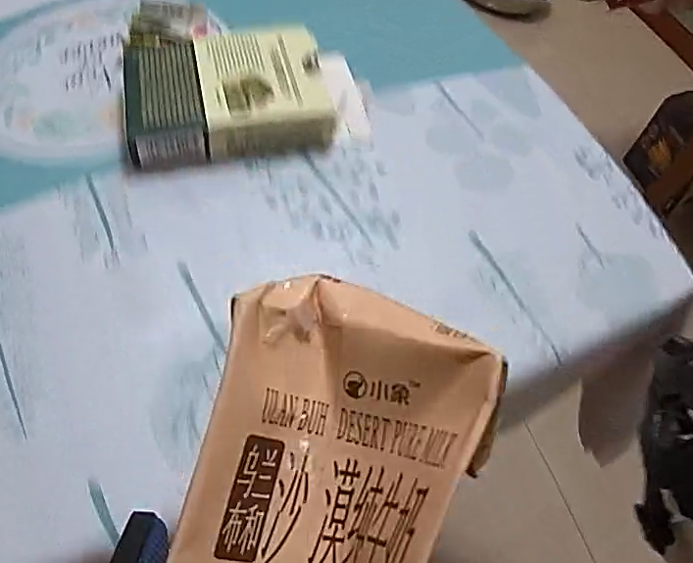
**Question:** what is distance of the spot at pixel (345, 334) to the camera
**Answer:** 10 cm

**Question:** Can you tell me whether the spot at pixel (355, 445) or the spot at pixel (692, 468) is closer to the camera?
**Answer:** The spot at pixel (355, 445)

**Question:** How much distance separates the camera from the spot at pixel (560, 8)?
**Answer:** 202 cm

